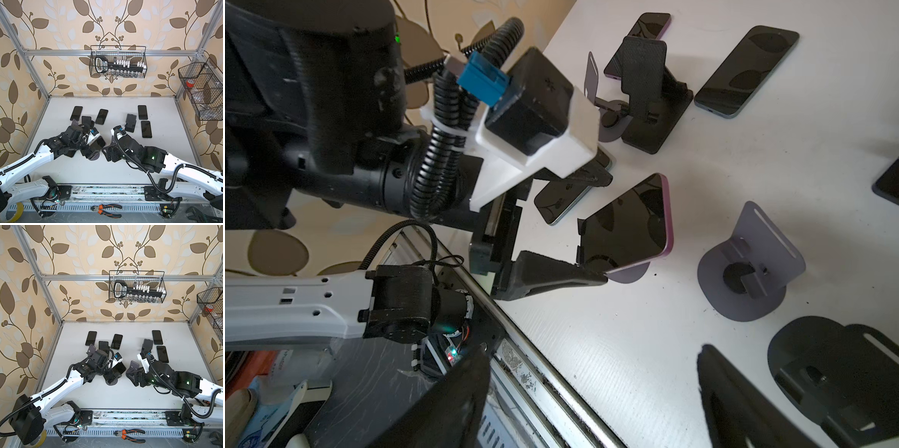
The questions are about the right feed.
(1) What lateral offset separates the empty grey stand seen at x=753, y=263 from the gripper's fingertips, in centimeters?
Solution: right: 15.4 cm
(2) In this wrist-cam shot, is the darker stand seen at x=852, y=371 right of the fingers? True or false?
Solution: true
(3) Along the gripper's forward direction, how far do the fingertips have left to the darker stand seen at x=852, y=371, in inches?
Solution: 2.0 in
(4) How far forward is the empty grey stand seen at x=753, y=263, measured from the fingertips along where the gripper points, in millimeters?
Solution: 139 mm
